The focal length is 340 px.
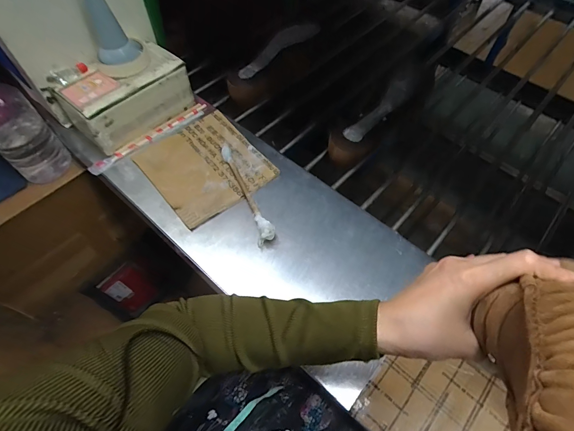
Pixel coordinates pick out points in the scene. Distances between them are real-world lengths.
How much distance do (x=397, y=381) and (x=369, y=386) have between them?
3.4 cm

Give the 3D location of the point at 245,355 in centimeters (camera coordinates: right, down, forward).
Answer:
(-3.7, 12.6, 30.9)

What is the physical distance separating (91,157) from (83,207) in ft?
0.39

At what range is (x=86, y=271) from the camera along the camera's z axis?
87.2cm

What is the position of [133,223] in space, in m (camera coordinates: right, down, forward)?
(-0.409, 0.021, 0.919)

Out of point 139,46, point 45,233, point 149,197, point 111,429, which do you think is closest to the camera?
point 111,429

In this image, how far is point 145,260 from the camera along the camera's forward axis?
105.5cm

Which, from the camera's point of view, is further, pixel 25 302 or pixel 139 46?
pixel 25 302

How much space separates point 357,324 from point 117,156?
52.3 centimetres

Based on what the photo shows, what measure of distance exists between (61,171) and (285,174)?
0.47 meters

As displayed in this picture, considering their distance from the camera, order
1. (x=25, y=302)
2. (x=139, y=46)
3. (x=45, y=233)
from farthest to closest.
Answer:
(x=25, y=302) > (x=45, y=233) > (x=139, y=46)

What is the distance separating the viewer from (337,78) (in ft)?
2.52

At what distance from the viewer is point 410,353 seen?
26.0cm

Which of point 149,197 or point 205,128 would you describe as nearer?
point 149,197

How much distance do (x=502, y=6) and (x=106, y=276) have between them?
140.0 cm

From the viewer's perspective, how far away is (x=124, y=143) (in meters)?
0.60

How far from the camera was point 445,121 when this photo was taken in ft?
3.74

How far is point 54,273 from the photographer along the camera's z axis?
79.5 centimetres

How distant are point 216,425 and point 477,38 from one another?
1.24 meters

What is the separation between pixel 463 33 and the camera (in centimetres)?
106.1

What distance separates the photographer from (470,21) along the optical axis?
107.5 cm

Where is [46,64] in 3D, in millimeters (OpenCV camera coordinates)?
(-458, -286, 654)
